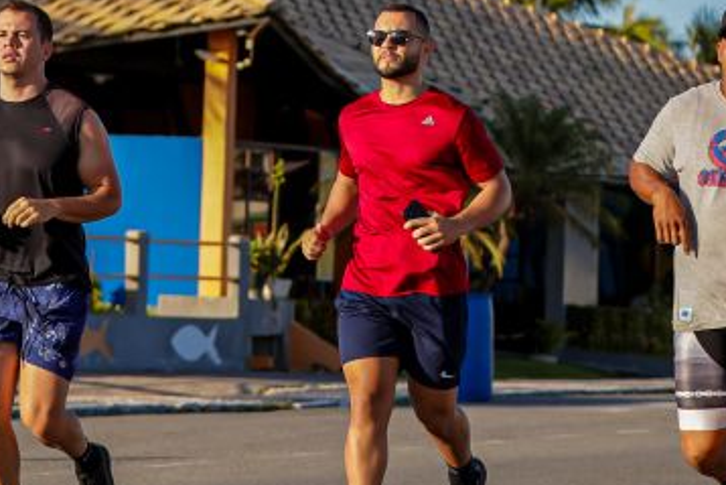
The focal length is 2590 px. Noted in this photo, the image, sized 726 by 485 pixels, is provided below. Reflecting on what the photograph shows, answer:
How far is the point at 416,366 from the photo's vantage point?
9.17m

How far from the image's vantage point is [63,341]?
9.13 meters

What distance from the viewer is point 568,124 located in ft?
104

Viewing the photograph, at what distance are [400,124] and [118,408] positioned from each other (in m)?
11.8

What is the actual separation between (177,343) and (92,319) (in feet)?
3.66

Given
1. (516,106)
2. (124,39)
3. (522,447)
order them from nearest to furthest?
1. (522,447)
2. (124,39)
3. (516,106)

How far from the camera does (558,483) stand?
546 inches

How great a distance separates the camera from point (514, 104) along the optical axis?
105ft

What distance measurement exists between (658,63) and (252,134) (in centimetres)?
1166

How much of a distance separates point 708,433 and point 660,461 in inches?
274

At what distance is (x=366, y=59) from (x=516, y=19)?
7.41 m

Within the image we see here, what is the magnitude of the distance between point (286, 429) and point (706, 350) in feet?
33.6

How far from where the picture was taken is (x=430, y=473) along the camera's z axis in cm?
1420

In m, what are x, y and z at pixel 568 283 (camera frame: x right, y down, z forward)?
(2.92, 0.57, 36.66)

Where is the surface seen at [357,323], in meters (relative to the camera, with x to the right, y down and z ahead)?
(-0.02, 0.29, 9.13)

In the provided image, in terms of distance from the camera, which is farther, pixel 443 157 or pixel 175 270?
pixel 175 270

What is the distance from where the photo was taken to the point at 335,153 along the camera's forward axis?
31.2 m

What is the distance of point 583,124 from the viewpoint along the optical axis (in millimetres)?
33676

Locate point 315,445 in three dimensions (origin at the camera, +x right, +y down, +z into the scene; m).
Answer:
(-0.31, 1.32, 16.93)

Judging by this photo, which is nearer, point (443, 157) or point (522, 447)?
point (443, 157)

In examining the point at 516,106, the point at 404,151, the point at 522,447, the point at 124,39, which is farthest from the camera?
the point at 516,106

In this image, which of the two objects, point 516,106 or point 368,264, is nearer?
point 368,264

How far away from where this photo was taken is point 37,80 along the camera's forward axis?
9320 millimetres
